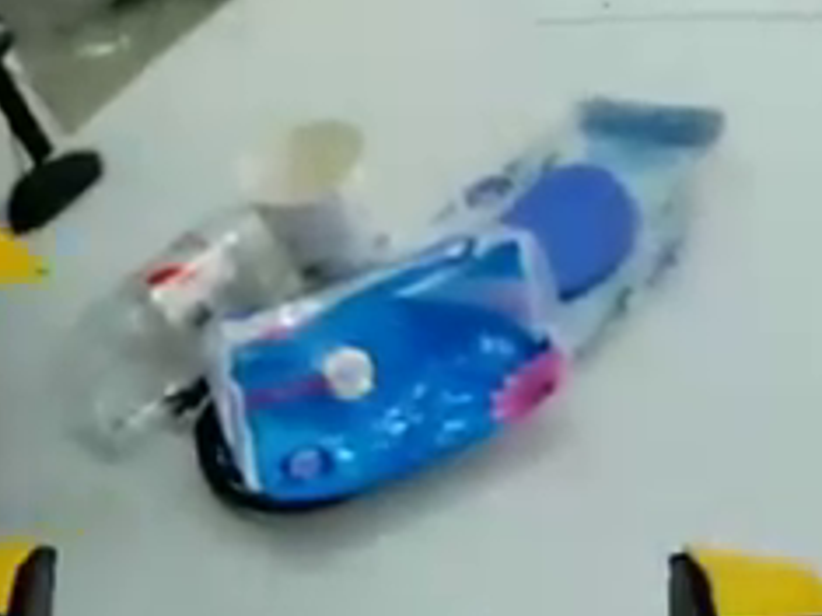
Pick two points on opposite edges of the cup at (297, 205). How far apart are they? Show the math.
Physical size: about 4.7 cm
Edges: (257, 212), (357, 195)
Size in pixels = sqrt((357 - 257)^2 + (212 - 195)^2) = 101 px
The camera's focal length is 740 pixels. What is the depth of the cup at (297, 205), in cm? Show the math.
Distance from the camera = focal length * physical size / size in pixels = 740 * 4.7 / 101 = 34.4 cm
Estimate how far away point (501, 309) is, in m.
0.291
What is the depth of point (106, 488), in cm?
33.1
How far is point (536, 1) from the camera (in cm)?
61.3
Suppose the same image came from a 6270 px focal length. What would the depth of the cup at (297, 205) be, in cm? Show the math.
Distance from the camera = focal length * physical size / size in pixels = 6270 * 4.7 / 101 = 291.8 cm
